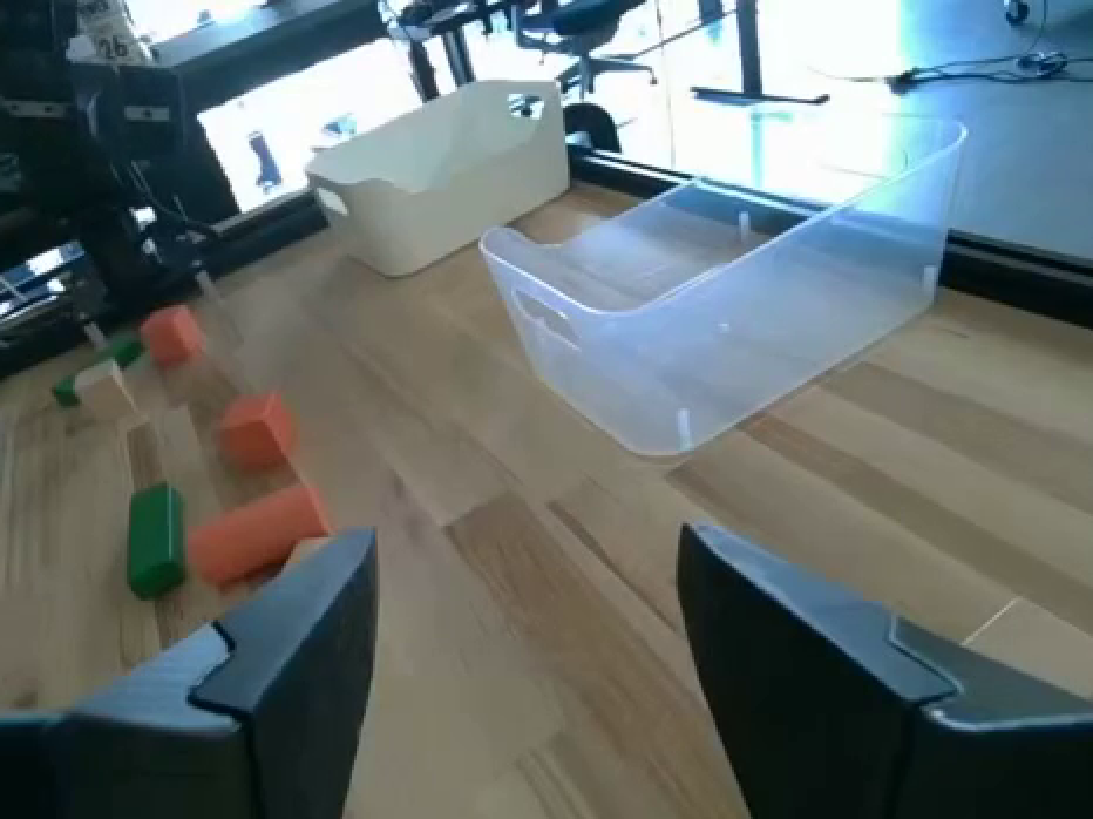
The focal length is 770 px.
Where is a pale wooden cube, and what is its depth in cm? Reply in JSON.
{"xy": [104, 395], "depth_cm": 54.6}
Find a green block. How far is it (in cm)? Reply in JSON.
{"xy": [155, 515], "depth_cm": 39.4}
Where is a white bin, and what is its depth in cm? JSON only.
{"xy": [390, 214], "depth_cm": 57.0}
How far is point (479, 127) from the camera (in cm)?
71.7
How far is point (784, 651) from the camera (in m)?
0.077
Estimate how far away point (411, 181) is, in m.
0.720
